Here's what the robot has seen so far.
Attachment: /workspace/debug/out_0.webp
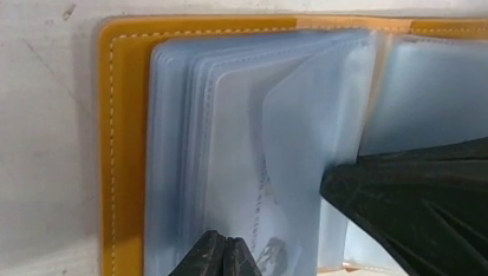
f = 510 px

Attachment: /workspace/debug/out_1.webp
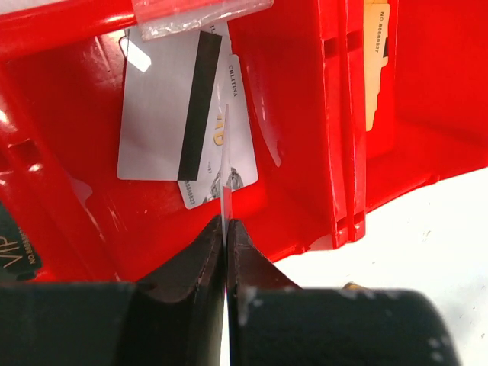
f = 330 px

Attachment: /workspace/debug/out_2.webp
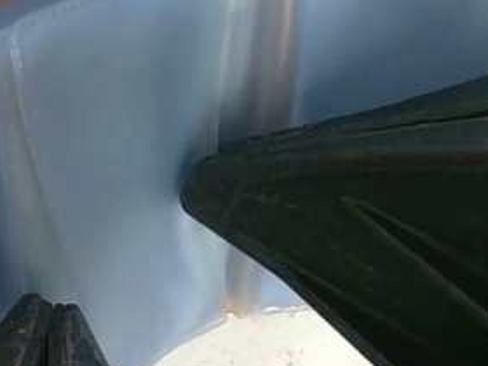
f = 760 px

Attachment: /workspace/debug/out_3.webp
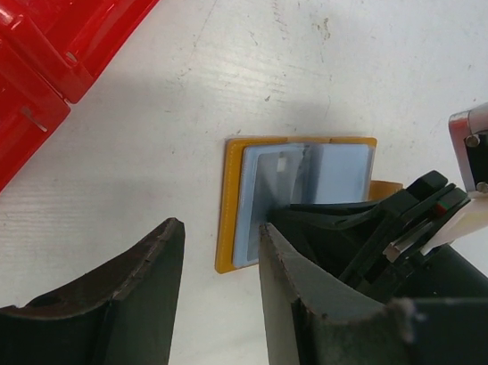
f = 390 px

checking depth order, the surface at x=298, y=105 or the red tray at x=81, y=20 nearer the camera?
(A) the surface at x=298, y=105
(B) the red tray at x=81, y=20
B
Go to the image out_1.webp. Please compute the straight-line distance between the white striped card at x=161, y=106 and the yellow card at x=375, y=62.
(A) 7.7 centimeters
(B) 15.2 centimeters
B
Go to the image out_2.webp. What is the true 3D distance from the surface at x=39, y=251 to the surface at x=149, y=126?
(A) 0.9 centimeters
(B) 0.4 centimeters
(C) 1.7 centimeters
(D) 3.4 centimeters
D
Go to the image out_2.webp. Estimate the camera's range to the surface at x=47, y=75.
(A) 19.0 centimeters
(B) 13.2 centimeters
B
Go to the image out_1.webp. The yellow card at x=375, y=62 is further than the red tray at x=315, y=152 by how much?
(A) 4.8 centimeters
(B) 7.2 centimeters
B
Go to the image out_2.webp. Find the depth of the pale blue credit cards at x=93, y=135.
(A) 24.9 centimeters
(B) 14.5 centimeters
B
